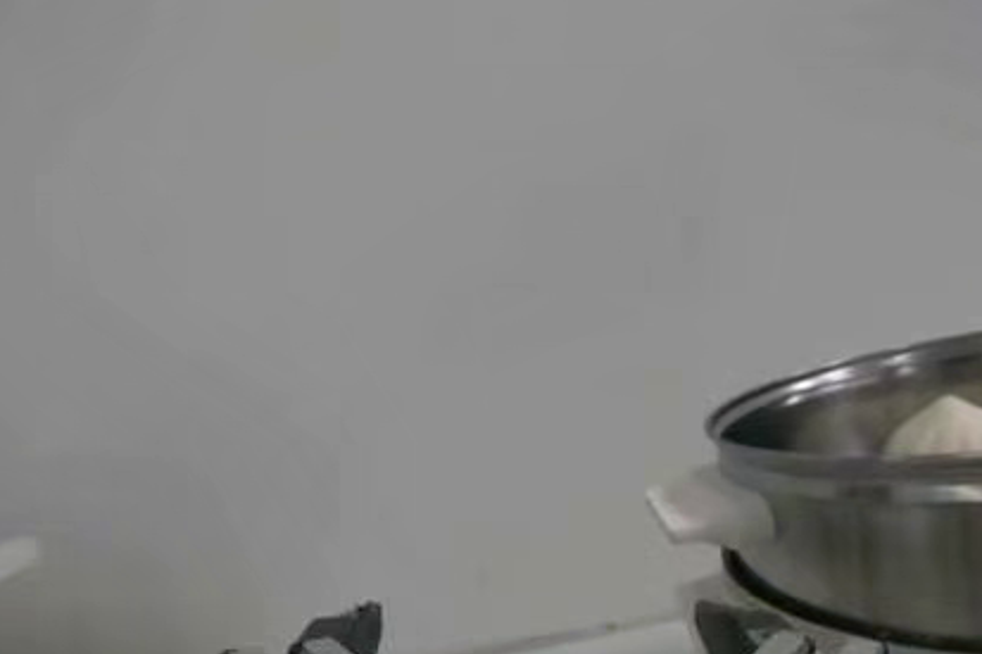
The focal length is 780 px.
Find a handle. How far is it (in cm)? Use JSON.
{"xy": [712, 512], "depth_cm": 34.9}
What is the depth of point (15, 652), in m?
0.747
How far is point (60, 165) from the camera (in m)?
0.663
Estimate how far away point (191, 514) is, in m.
0.715
